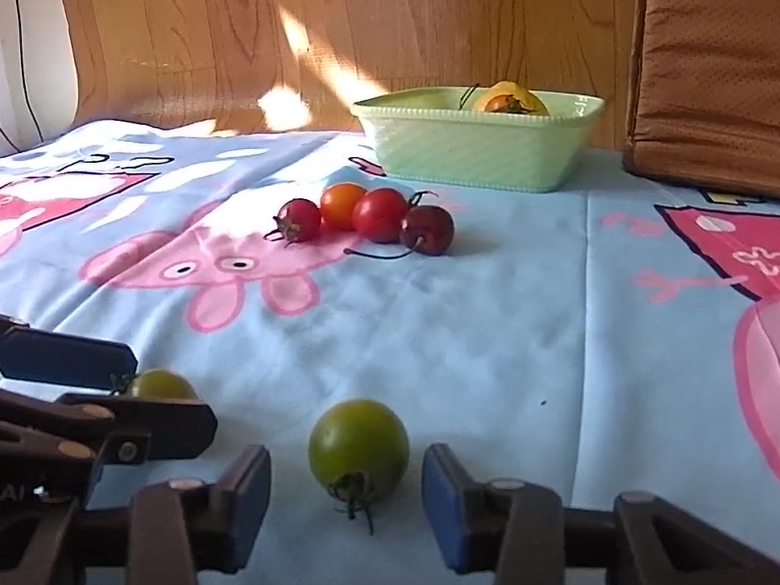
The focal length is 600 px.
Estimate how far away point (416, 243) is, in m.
0.294
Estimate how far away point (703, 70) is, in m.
0.443
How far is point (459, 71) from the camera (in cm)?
55.6
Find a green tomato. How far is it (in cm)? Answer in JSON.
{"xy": [359, 452], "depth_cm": 14.0}
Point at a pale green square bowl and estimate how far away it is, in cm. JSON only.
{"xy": [422, 135], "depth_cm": 38.8}
